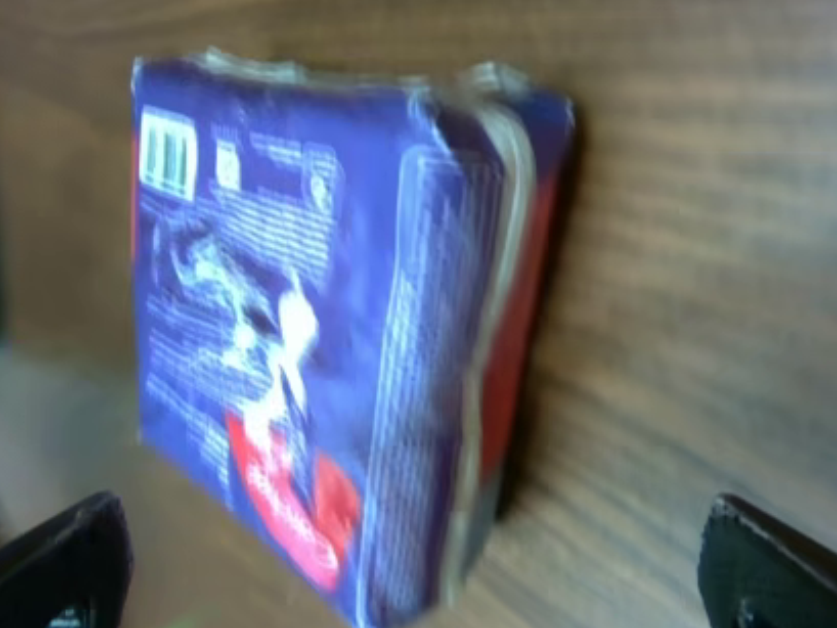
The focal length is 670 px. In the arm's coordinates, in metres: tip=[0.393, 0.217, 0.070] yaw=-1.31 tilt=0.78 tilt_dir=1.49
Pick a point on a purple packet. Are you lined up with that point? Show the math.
Purple packet: pixel (342, 197)
Going straight down, the gripper lands at: (645, 394)
Offset right in the picture ~ -0.046 m
Offset up in the picture ~ 0.044 m
Picture right, in the arm's axes = (cos(yaw), sin(yaw)) = (cos(-1.31), sin(-1.31)) = (0.258, -0.966)
Picture up, in the arm's axes = (-sin(yaw), cos(yaw)) = (0.966, 0.258)
Move = offset right * picture right + offset up * picture up = -0.046 * (0.258, -0.966) + 0.044 * (0.966, 0.258) = (0.031, 0.056) m
New position = tip + move = (0.393, 0.217) + (0.031, 0.056) = (0.424, 0.273) m
Distance to move = sqrt(0.031**2 + 0.056**2) = 0.064 m
Lined up (within 0.02 m)? 0.064 >= 0.02, so no
